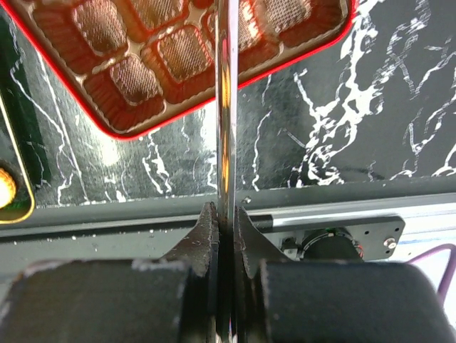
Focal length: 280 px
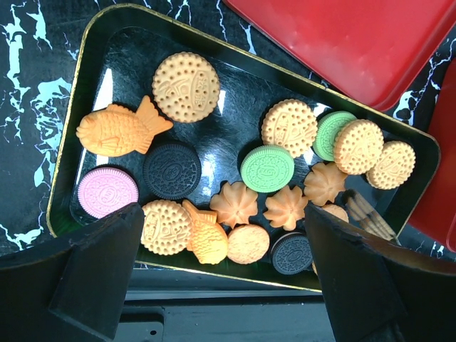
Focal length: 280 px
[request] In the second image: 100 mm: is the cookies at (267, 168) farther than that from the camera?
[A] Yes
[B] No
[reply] A
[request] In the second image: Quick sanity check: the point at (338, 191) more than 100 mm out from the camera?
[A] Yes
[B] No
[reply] A
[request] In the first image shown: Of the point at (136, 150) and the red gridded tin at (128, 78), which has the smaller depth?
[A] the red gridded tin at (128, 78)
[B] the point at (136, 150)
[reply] A
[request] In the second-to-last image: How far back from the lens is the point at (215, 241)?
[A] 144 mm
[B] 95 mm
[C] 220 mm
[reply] B
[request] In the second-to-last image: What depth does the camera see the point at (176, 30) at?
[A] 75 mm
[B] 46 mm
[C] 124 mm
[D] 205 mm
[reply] D
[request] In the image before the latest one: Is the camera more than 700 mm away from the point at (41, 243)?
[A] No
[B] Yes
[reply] A
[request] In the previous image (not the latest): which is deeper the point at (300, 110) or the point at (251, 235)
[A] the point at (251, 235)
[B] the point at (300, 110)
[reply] B
